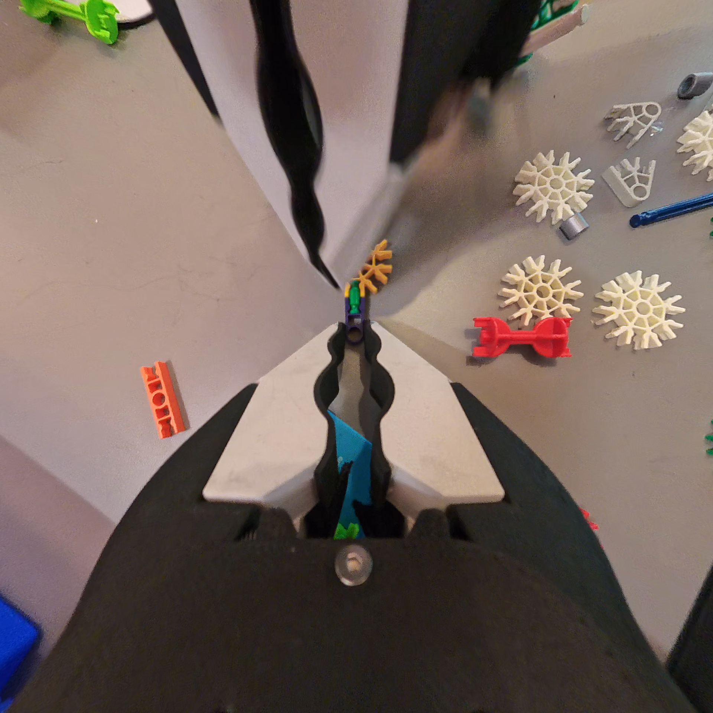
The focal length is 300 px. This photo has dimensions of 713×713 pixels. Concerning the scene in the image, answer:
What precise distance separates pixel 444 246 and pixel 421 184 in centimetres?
3.8

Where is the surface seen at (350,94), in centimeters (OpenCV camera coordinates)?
(-0.1, -5.6, 6.4)

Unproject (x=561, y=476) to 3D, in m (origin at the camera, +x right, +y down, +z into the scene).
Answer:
(0.096, 0.056, 0.140)

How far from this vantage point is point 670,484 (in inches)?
5.41

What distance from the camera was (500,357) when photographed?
0.149 metres

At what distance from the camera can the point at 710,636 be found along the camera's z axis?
0.123m

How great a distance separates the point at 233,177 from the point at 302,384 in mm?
142

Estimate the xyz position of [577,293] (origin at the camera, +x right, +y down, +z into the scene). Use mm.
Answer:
(107, -30, 145)

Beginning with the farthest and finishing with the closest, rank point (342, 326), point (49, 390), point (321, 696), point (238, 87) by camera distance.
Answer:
point (49, 390) > point (342, 326) > point (238, 87) > point (321, 696)

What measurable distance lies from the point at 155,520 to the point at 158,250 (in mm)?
155

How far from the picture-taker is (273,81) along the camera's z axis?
0.076 meters

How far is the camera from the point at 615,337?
147 mm

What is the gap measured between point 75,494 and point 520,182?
280 mm

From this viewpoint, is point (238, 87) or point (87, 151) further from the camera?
point (87, 151)

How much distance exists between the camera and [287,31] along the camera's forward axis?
61 millimetres

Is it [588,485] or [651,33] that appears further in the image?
[651,33]

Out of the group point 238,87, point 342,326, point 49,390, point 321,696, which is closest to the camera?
point 321,696

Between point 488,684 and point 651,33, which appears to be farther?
point 651,33

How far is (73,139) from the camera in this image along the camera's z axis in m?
0.175

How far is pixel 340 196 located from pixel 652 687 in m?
0.109

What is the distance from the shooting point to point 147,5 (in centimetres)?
18.1

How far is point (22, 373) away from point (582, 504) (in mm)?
288

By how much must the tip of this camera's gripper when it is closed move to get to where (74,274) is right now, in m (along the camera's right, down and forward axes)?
(-0.155, -0.029, 0.013)

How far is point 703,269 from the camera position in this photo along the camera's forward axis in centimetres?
14.9

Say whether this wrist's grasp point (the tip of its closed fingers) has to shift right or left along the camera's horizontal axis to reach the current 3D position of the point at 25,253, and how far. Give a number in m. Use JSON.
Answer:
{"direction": "left", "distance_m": 0.185}

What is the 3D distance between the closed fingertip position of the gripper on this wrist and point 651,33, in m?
0.234

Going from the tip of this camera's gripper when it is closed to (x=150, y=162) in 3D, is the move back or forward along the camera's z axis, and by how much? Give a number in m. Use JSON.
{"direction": "forward", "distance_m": 0.020}
